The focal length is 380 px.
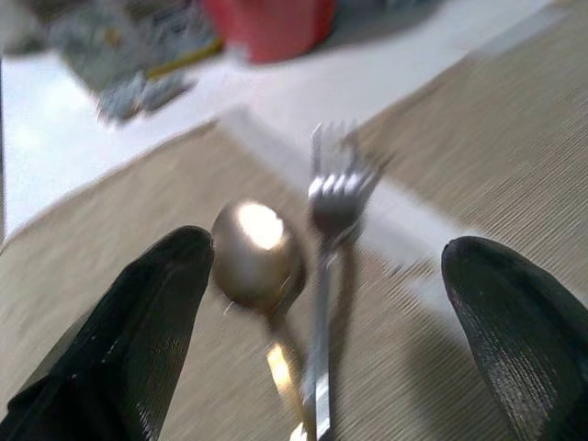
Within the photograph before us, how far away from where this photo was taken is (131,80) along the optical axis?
0.316 m

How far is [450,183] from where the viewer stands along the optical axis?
0.187m

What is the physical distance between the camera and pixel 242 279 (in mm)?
179

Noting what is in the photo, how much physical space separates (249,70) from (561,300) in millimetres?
305

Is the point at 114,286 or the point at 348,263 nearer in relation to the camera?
the point at 114,286

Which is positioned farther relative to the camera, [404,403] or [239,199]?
[239,199]

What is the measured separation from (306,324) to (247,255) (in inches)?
1.93

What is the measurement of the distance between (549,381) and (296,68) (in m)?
0.285

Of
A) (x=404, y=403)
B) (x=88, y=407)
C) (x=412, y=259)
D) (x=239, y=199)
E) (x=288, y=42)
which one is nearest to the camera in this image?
(x=88, y=407)

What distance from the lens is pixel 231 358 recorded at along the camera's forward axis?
156mm

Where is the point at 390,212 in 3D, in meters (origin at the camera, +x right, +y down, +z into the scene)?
(0.046, -0.004, 0.185)

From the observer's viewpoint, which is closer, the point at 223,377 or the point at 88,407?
the point at 88,407

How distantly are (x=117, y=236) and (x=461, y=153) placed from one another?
20.3 centimetres

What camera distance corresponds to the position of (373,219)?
184mm

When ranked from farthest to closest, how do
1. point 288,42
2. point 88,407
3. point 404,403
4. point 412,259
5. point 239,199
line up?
point 288,42 > point 239,199 > point 412,259 > point 404,403 > point 88,407

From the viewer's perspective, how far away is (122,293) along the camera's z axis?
7.0 cm

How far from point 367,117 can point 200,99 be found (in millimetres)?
148

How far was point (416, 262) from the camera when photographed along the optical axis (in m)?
0.164

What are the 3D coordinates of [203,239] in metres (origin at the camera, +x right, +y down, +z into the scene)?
(-0.026, 0.005, 0.100)

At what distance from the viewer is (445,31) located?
0.276 meters

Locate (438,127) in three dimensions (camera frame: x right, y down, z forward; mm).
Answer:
(81, -54, 214)

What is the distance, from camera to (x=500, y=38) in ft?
0.829

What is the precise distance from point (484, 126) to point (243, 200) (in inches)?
5.55
